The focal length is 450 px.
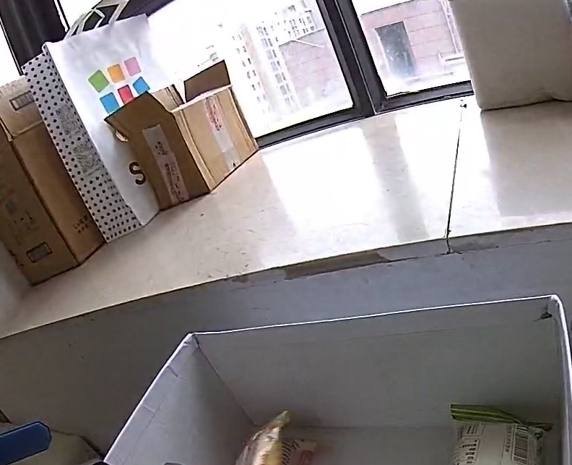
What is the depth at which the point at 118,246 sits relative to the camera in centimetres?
75.9

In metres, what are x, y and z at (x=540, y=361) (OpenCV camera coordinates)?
(0.159, 0.076, 0.236)

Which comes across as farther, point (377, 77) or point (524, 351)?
point (377, 77)

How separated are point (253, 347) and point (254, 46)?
739mm

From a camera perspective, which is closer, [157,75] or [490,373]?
[490,373]

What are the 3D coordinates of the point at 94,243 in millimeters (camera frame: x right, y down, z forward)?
(-376, 3, 819)

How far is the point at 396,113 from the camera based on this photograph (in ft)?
2.538

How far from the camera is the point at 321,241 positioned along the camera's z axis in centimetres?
39.5

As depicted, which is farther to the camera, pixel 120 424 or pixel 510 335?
pixel 120 424

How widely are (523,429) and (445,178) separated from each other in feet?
0.828

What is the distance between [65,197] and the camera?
77.4cm

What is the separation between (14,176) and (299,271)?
0.655m

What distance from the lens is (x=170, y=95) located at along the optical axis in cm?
91.3

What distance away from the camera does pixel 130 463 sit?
10.91 inches

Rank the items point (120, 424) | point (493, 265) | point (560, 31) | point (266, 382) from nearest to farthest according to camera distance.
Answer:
point (493, 265) → point (266, 382) → point (560, 31) → point (120, 424)

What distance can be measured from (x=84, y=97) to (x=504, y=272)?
73.5 centimetres

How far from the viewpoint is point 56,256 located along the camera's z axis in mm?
800

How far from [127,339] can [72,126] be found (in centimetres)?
43.3

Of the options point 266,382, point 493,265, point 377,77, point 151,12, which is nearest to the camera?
point 493,265

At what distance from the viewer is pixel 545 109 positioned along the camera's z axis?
20.53 inches

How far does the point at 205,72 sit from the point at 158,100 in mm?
245

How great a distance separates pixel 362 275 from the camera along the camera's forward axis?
1.158 ft

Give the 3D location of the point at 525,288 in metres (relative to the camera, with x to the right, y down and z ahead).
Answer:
(0.180, 0.037, 0.299)
